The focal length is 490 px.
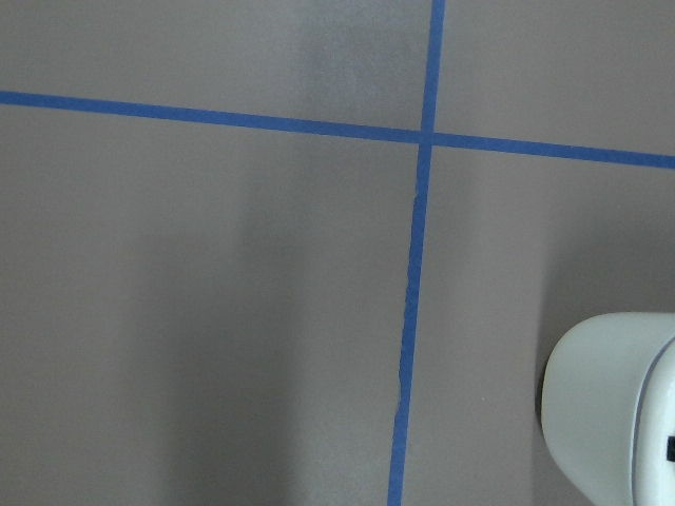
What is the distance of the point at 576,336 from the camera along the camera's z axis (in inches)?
13.05

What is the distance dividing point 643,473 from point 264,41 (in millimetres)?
365

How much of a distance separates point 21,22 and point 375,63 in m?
0.275

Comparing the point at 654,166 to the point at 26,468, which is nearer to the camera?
the point at 26,468

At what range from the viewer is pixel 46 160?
0.365m

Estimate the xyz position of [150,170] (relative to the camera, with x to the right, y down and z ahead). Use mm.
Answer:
(-141, -61, 366)

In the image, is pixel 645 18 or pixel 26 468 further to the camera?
pixel 645 18

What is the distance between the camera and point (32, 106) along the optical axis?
36.8cm

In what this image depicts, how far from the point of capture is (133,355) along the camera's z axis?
1.167 feet

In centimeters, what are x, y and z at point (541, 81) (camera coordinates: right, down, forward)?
(15.6, -13.1, 37.6)

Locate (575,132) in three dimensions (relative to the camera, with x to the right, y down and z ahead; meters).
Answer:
(0.181, -0.091, 0.373)

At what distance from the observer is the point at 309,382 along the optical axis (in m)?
0.356

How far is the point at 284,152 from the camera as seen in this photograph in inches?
14.52

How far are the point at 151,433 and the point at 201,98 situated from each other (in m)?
0.251

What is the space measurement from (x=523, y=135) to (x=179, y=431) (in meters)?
0.338

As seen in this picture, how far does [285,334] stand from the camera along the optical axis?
359 mm

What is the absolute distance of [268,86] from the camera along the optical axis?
0.372m

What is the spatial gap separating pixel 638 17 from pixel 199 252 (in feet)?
1.268

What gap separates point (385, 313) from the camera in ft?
1.184

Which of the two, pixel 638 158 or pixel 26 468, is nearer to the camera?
pixel 26 468

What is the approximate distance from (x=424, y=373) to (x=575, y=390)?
0.332ft
